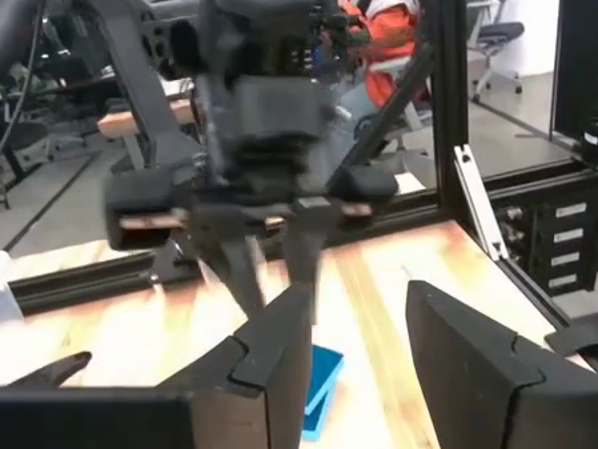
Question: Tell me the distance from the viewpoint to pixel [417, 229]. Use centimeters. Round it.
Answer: 60 cm.

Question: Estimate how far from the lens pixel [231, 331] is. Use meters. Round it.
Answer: 0.49 m.

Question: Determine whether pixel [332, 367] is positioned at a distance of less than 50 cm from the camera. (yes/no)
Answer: Yes.

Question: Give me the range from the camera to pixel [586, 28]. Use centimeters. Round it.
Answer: 227 cm.

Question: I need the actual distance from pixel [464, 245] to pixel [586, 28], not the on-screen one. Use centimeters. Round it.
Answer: 246 cm.

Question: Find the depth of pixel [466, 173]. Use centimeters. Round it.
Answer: 54 cm.

